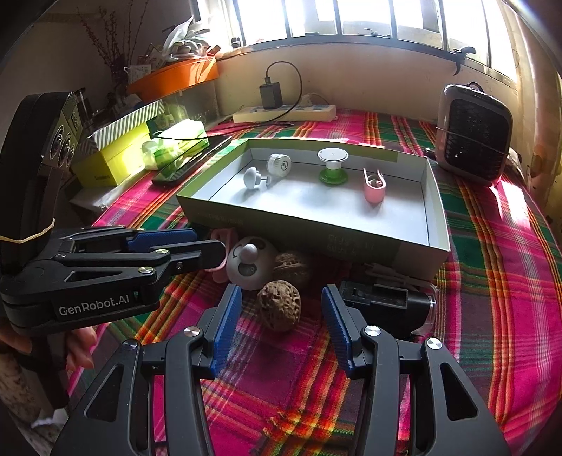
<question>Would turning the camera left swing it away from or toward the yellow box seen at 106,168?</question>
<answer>Toward.</answer>
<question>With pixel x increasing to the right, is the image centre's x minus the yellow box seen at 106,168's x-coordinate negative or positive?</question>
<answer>Positive.</answer>
